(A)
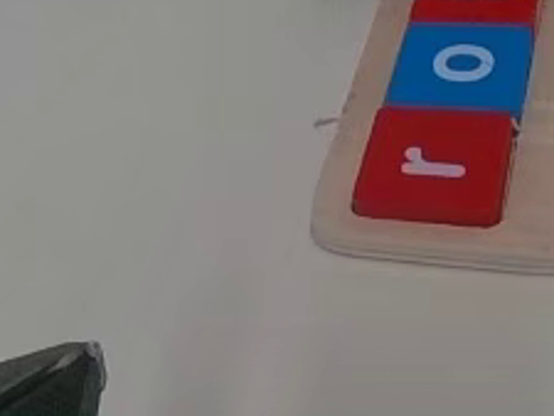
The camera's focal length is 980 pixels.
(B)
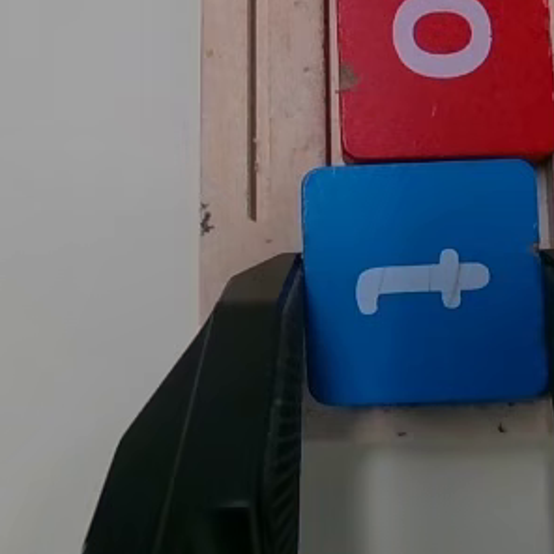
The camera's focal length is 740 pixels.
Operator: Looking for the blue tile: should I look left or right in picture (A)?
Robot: Right.
